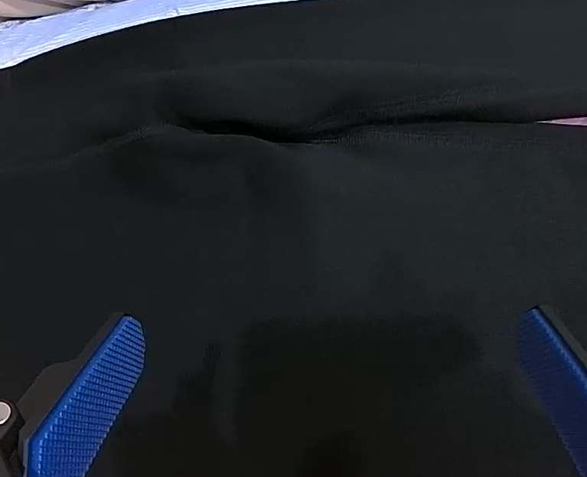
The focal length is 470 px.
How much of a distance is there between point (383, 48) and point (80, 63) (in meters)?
0.24

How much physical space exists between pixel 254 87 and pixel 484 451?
207 mm

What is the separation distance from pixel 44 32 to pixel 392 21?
1.254ft

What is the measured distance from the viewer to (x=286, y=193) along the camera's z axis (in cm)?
21.1

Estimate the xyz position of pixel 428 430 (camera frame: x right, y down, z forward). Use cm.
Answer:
(4.4, 6.6, 14.6)

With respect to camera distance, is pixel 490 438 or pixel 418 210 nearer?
pixel 490 438

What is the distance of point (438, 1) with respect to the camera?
0.29 meters

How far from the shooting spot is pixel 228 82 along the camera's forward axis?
0.25m

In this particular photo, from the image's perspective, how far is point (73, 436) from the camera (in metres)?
0.08

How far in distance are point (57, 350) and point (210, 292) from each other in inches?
3.22

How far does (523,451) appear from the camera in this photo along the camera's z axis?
13.4cm

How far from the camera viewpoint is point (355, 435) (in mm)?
150

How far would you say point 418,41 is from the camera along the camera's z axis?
0.872 ft

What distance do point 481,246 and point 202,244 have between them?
0.12 metres

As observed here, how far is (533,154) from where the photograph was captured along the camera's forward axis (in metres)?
0.20

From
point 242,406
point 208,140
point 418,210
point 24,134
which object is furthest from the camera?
point 24,134

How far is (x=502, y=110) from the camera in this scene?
218 mm

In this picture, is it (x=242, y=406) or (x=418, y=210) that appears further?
(x=418, y=210)

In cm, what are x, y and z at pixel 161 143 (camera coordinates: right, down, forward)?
(-7.0, -4.8, 23.5)

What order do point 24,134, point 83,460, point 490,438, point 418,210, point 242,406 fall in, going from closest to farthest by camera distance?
point 83,460 → point 490,438 → point 242,406 → point 418,210 → point 24,134

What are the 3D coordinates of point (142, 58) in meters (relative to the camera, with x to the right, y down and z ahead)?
(-0.115, -0.131, 0.320)

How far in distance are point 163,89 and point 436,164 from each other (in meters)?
0.17

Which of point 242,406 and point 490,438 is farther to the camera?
point 242,406
